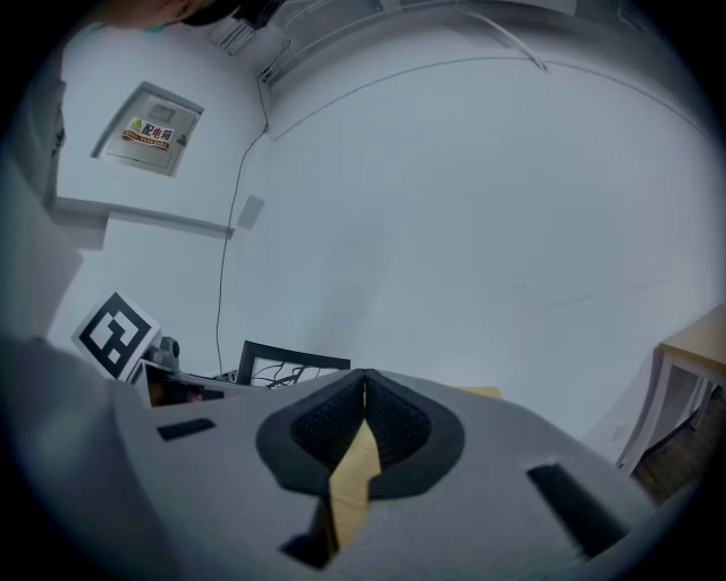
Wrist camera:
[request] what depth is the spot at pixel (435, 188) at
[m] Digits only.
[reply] 0.479
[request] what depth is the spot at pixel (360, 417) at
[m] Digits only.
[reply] 0.095
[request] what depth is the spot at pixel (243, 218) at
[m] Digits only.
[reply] 0.833
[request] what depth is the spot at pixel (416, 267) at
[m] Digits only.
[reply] 0.508
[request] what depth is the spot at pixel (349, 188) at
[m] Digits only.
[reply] 0.613
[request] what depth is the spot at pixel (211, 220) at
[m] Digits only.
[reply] 0.704
